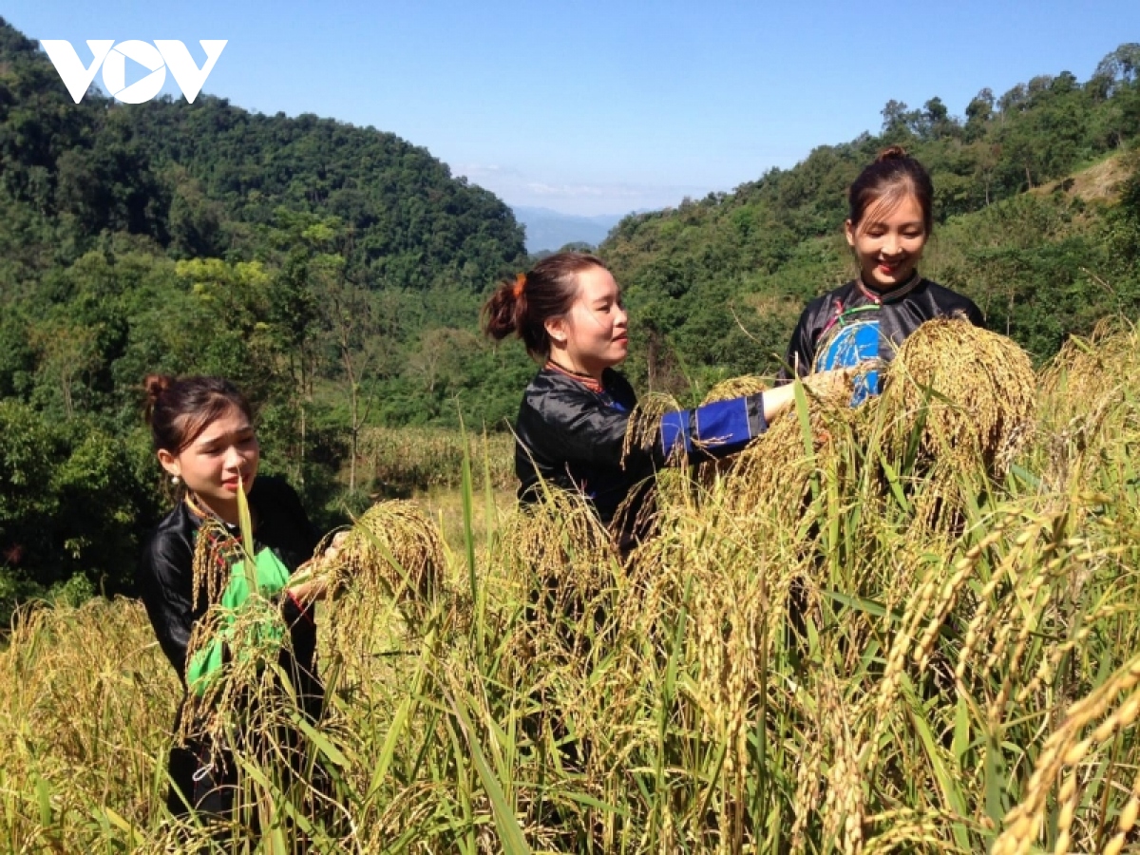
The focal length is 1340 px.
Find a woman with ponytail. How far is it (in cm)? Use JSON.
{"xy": [186, 600], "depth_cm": 233.6}
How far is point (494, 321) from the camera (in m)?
2.800
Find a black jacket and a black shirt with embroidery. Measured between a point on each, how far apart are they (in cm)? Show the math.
Black jacket: at (597, 439), depth ≈ 238.6 cm
Black shirt with embroidery: at (179, 576), depth ≈ 235.5 cm
Difference across the image ≈ 76.9 cm
Depth difference = 238.6 − 235.5 = 3.1 cm
Distance = √(difference across the image² + depth difference²) = √(76.9² + 3.1²) = 77.0 cm
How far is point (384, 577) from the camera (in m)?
1.893
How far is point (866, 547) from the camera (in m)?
1.972
